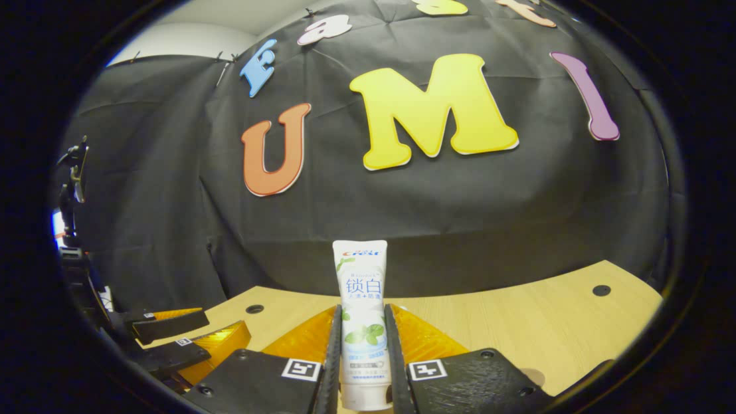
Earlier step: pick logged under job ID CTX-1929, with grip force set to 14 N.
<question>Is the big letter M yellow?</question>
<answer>Yes, the big letter M is yellow.</answer>
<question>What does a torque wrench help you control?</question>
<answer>It helps you control how tightly a bolt or nut is turned.</answer>
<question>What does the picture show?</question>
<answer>A gripper holds a white tube with green leaves on it above a light wooden surface, with colorful letters on a black cloth behind.</answer>
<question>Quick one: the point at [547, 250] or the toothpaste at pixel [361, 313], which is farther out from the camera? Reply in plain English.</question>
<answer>Checking the toothpaste at pixel [361, 313] against the point at [547, 250], the farther from the camera turns out to be the point at [547, 250].</answer>
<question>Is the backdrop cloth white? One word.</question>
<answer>No</answer>
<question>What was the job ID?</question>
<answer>The job ID was CTX-1929.</answer>
